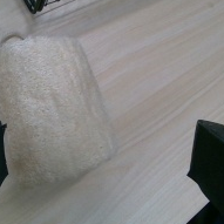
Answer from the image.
Q1. Depth reading at the pale loofah sponge near 51,107?
A1. I'd say 12.8 cm.

Q2. How far does point 94,88 lie from the point of view of this shot?
A2. 14.7 cm from the camera.

Q3. i need the depth for point 158,176
A3. The depth is 21.9 cm.

Q4. How far is point 96,130 from where the picture was taken?
A4. Roughly 13.3 cm from the viewpoint.

Q5. Depth to point 35,13, please.
A5. The camera is 17.9 cm from point 35,13.

Q6. Could you estimate how far point 107,21 is from the camera?
A6. Looks like 21.8 cm.

Q7. Find the distance between point 124,120 and the camera.
A7. 21.2 cm or so.

Q8. Please estimate how far point 94,88 lies from the pale loofah sponge near 51,107.
A8. 3.0 cm

